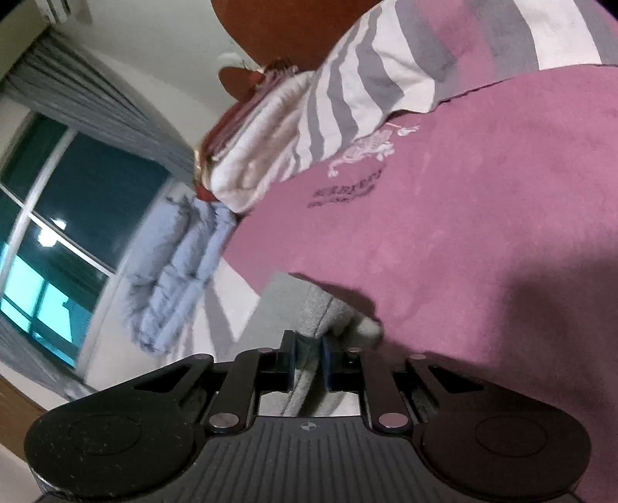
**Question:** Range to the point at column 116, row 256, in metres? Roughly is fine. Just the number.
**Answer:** 1.58

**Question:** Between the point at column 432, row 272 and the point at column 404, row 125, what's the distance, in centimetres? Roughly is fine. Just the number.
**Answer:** 21

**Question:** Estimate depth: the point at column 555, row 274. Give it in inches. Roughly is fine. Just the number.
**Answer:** 3

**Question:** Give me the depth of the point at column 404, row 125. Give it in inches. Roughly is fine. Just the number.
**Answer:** 11

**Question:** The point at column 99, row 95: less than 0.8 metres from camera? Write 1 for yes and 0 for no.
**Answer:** 0

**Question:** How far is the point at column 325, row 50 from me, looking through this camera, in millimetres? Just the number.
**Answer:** 691

